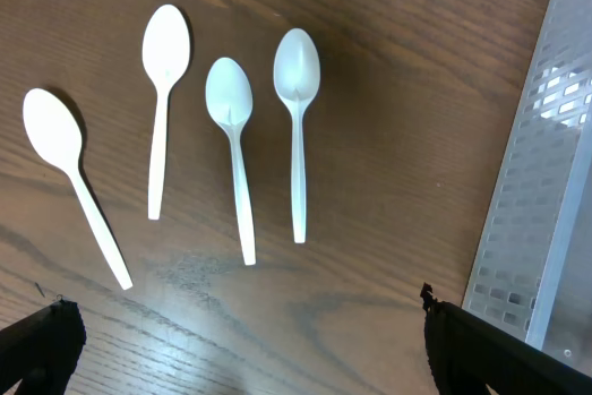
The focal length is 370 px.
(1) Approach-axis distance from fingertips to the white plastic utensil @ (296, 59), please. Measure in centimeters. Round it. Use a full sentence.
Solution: Along the gripper's pointing direction, the white plastic utensil @ (296, 59) lies ahead of the fingertips by 24 centimeters.
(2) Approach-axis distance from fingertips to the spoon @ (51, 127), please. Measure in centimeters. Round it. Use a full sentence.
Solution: Along the gripper's pointing direction, the spoon @ (51, 127) lies ahead of the fingertips by 21 centimeters.
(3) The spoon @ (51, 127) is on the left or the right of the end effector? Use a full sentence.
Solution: For alignment with the spoon @ (51, 127), the direction of travel is left.
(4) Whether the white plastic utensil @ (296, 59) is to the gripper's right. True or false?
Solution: true
